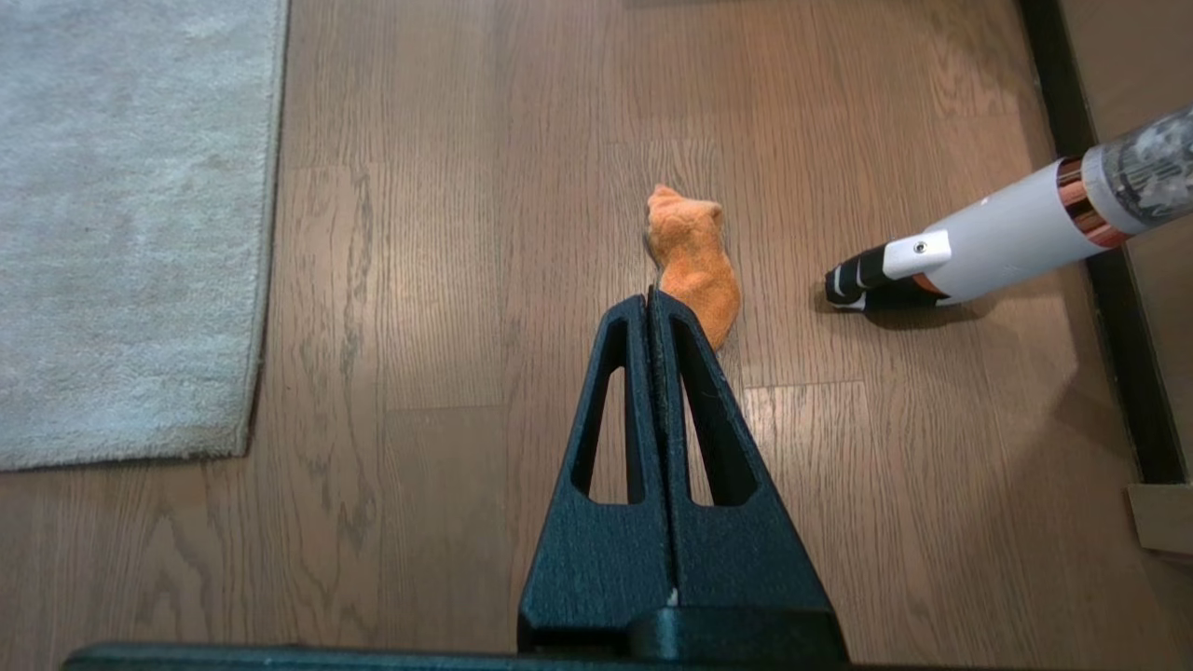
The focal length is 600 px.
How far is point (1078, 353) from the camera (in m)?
0.63
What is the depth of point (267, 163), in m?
0.71
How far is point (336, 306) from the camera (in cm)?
67.2
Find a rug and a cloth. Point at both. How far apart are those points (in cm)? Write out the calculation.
Rug: pixel (121, 215), depth: about 70.4 cm
Cloth: pixel (692, 255), depth: about 61.6 cm
Offset in the image plane: about 65.9 cm
Depth offset = 70.4 - 61.6 = 8.8 cm
Straight-line distance = sqrt(offset in the image plane^2 + depth offset^2) = sqrt(65.9^2 + 8.8^2) = 66.5 cm
